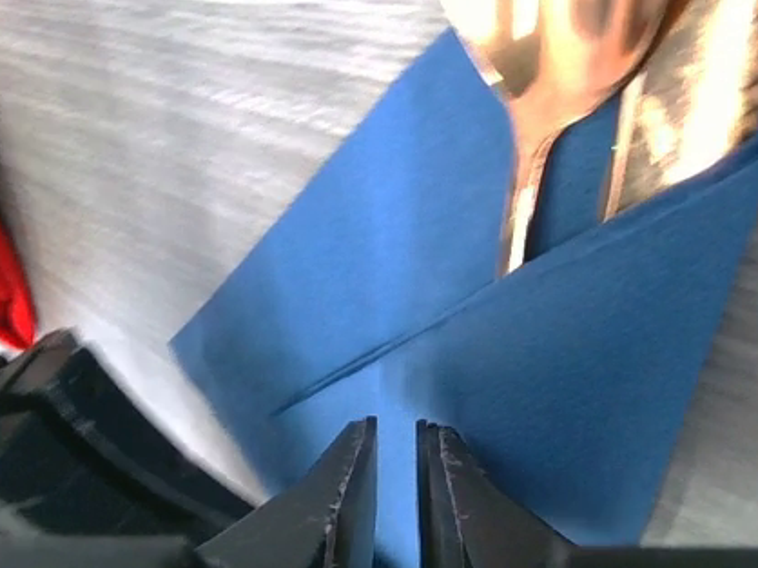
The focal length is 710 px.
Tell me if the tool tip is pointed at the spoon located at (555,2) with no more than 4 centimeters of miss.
No.

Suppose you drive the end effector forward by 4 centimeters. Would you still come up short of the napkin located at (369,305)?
No.

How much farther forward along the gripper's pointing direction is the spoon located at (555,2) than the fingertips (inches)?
0.2

